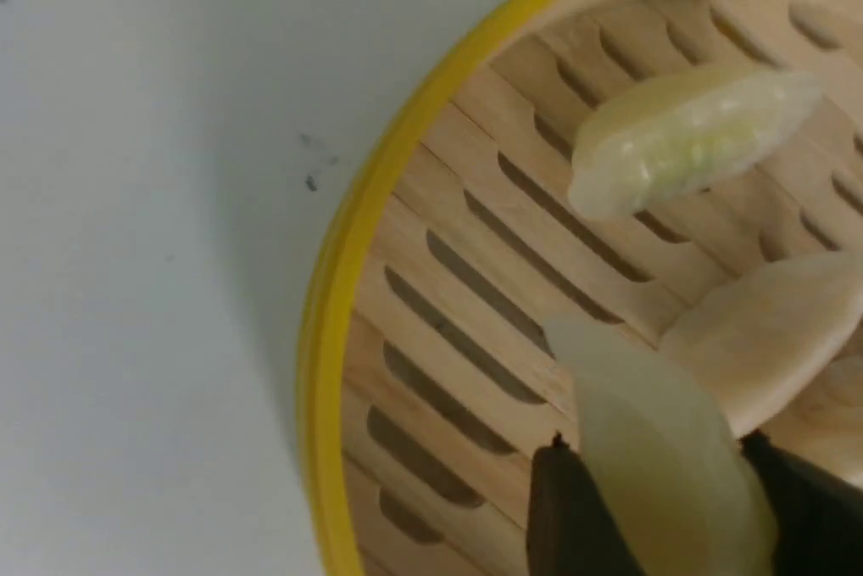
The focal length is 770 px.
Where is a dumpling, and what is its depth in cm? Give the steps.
Location: (673, 137)
Edge pixels: (669, 76), (709, 183)
Size in pixels = √((709 − 669)² + (183 − 76)²) = 114 px
Real size ≈ 2.8 cm
Distance from the camera = focal length × real size / size in pixels = 770 × 2.8 / 114 = 18.9 cm
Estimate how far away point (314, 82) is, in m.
0.211
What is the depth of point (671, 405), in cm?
11.0
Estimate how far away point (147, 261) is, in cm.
20.3
